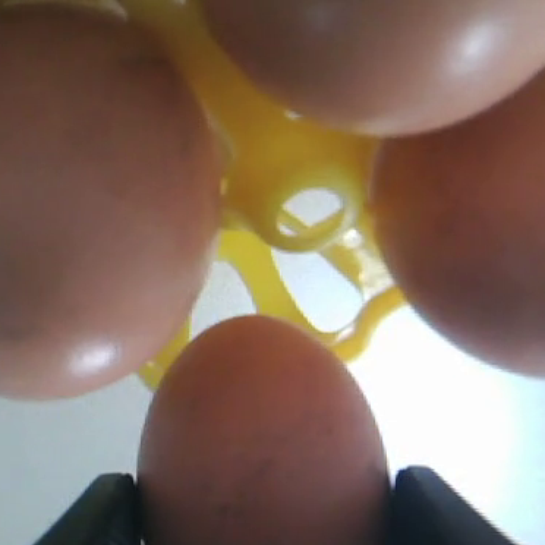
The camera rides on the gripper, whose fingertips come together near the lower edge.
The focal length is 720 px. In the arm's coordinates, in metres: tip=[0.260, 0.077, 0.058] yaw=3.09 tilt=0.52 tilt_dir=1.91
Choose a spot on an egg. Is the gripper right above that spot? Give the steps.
Egg: at (265, 528)
Where the gripper would land: (263, 525)
Gap right in the picture ≈ -0.003 m
Gap up in the picture ≈ 0.019 m
Picture right, in the arm's axes = (cos(yaw), sin(yaw)) = (cos(3.09), sin(3.09)) = (-0.999, 0.052)
Picture up, in the arm's axes = (-sin(yaw), cos(yaw)) = (-0.052, -0.999)
Move = gap right · picture right + gap up · picture up = -0.003 · (-0.999, 0.052) + 0.019 · (-0.052, -0.999) = (0.002, -0.019) m
New position = tip + move = (0.260, 0.077) + (0.002, -0.019) = (0.262, 0.058) m
Length of the move = √(0.002² + (-0.019)²) = 0.019 m
Lined up (within 0.02 m)? 0.019 < 0.02, so yes
